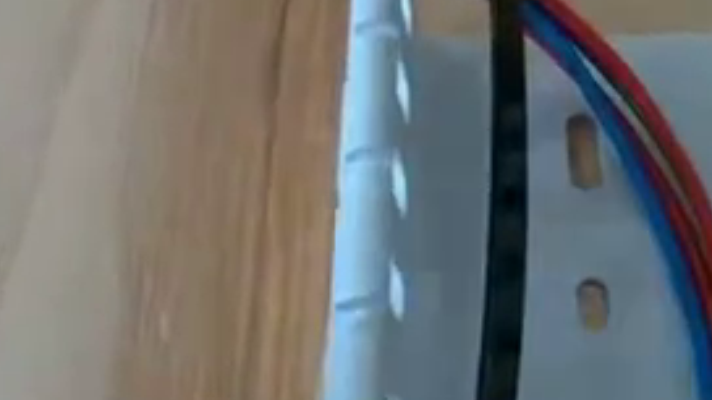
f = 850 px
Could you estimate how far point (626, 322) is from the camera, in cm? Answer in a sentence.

Point (626, 322) appears at a camera distance of 11.2 centimetres.

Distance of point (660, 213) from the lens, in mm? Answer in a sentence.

Point (660, 213) lies at roughly 115 millimetres from the camera.

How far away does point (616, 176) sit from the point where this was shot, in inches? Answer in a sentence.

From the lens, point (616, 176) is about 4.8 inches away.

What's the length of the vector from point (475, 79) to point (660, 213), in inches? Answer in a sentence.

Taking depth into account, point (475, 79) and point (660, 213) are 1.4 inches apart.

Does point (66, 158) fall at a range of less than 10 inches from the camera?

yes

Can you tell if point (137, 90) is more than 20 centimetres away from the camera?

no

